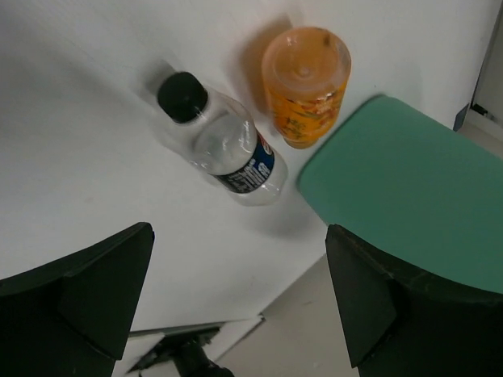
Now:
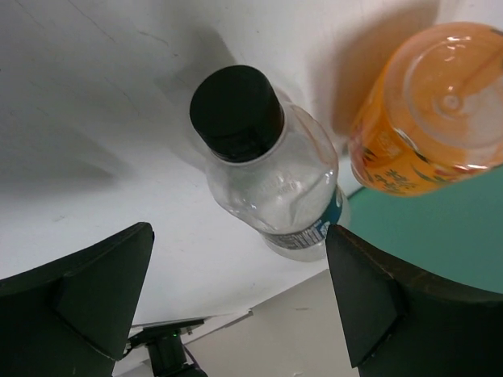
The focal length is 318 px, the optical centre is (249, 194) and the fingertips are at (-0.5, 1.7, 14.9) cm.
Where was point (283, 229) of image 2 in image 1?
[231, 167]
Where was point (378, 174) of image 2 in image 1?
[284, 125]
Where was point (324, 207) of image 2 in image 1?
[252, 148]
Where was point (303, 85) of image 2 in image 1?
[225, 82]
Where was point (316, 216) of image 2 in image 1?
[249, 155]
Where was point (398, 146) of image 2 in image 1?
[279, 100]
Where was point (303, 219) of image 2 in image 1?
[241, 158]
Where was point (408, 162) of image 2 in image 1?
[288, 107]
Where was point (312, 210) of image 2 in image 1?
[245, 151]
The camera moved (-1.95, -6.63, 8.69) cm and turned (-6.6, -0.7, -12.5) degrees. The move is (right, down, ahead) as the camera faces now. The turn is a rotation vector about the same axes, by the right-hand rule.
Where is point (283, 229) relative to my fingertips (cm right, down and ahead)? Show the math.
In image 1: (231, 167)
Lens distortion: small
Corrected for the turn = (231, 167) rotated by (6.6, 0.7, 12.5) degrees = (245, 127)
Shift in y = 127 − 229 = -102 px
Pixels from centre = 127 − 194 = -67 px
Depth = (focal length × move down − pixels from centre × move ahead) ÷ shift = (318 × (-6.63) − (-67) × 8.69) ÷ (-102) = (-2108.34 − (-582.23)) ÷ (-102) = -1526.11 ÷ (-102) = 15.0 cm
Right of the camera = (x − centre x) × depth ÷ focal length = (283 − 249) × 15.0 ÷ 318 = 1.6 cm
Down from the camera = (y − centre y) × depth ÷ focal length = (229 − 194) × 15.0 ÷ 318 = 1.7 cm
Offset = (right, down, depth) − fingertips = (1.6, 1.7, 15.0) − (-0.5, 1.7, 14.9) = (2.1, 0.0, 0.1) cm
Between the fingers? maybe
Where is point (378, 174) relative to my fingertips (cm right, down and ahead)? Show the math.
In image 1: (284, 125)
Lens distortion: small
Corrected for the turn = (284, 125) rotated by (6.6, 0.7, 12.5) degrees = (308, 96)
Shift in y = 96 − 174 = -78 px
Pixels from centre = 96 − 194 = -98 px
Depth = (focal length × move down − pixels from centre × move ahead) ÷ shift = (318 × (-6.63) − (-98) × 8.69) ÷ (-78) = (-2108.34 − (-851.62)) ÷ (-78) = -1256.72 ÷ (-78) = 16.1 cm
Right of the camera = (x − centre x) × depth ÷ focal length = (378 − 249) × 16.1 ÷ 318 = 6.5 cm
Down from the camera = (y − centre y) × depth ÷ focal length = (174 − 194) × 16.1 ÷ 318 = -1.0 cm
Offset = (right, down, depth) − fingertips = (6.5, -1.0, 16.1) − (-0.5, 1.7, 14.9) = (7.0, -2.7, 1.2) cm
Between the fingers? no
